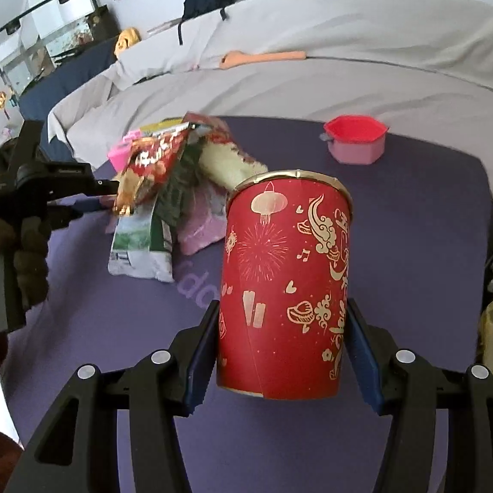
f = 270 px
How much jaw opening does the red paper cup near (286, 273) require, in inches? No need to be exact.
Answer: 2in
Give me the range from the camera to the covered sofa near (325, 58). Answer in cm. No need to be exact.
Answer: 70cm
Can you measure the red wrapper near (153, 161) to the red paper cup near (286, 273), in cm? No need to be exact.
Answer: 17cm
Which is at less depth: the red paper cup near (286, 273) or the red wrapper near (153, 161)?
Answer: the red paper cup
